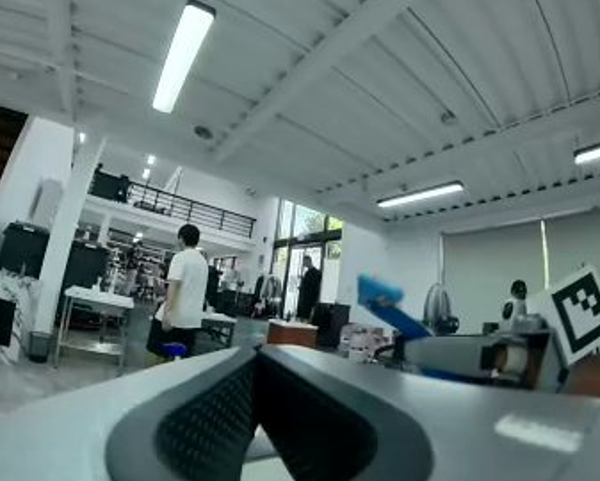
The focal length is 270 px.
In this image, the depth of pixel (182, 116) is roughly 8.8 ft.
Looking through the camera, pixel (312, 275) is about 16.7 ft away.
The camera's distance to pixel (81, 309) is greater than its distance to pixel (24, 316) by 2.7 ft.
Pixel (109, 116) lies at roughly 8.4 ft from the camera.
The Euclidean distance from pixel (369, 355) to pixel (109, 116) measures 17.4 ft.
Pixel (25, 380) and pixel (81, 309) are 3.8 ft apart.
